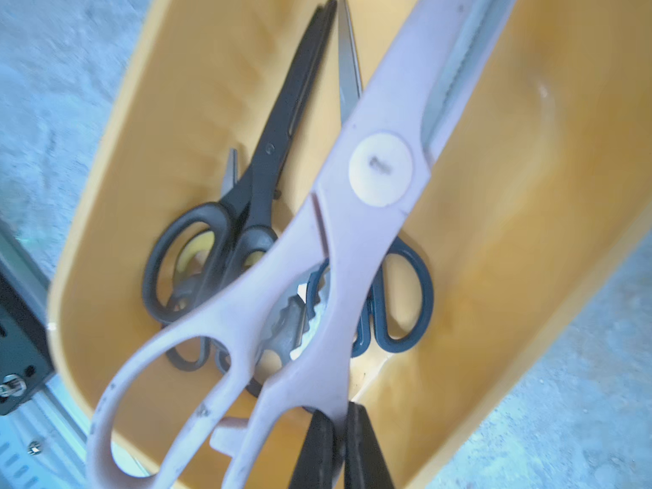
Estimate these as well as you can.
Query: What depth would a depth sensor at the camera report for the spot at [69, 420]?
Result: 22.3 centimeters
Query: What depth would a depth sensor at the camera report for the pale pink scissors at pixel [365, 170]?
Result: 6.9 centimeters
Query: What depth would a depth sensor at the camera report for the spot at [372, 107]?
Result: 6.7 centimeters
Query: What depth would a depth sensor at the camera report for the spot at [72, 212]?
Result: 20.2 centimeters
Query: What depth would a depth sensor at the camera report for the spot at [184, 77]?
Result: 11.8 centimeters
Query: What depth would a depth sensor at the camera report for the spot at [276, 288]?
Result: 8.3 centimeters
